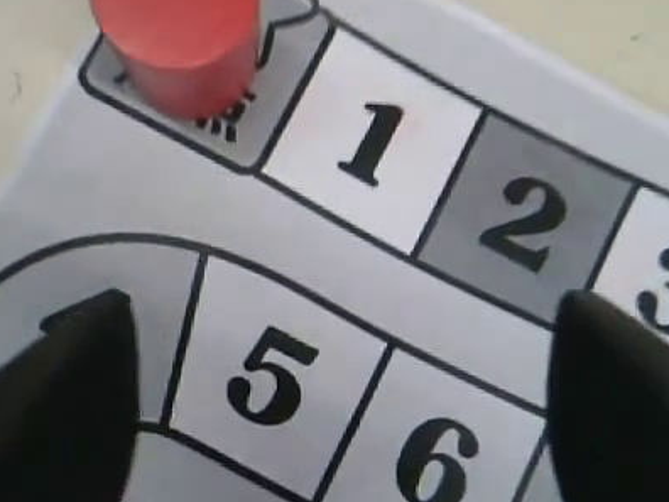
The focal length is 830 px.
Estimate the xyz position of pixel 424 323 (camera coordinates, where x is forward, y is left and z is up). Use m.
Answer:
(0.224, -0.024, -0.019)

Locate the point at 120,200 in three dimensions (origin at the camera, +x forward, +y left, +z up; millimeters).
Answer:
(214, 55, 13)

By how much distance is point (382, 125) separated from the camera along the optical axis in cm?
22.2

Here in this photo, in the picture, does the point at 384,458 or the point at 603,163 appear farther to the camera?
the point at 603,163

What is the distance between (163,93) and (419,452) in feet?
0.429

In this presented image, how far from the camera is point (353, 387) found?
220 millimetres

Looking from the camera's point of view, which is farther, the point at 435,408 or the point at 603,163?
the point at 603,163

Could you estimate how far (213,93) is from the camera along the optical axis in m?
0.191

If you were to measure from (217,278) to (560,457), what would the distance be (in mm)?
116

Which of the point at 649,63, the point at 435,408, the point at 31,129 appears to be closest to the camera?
the point at 435,408

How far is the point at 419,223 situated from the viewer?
0.733 feet

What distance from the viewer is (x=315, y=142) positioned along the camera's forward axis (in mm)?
220

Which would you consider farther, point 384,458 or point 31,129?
point 31,129

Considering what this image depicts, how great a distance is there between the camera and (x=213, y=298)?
0.712ft

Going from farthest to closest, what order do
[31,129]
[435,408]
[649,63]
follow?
[649,63]
[31,129]
[435,408]

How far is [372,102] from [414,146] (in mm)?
16

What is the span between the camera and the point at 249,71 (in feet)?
0.660

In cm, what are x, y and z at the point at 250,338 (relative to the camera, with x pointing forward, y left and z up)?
(21.8, 2.2, -2.2)

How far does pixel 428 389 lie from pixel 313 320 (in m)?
0.022

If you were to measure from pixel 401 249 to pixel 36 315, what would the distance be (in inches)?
3.73

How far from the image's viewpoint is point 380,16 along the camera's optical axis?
22.2 cm

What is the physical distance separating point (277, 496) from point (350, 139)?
160 mm

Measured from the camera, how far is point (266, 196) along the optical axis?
21.8 centimetres
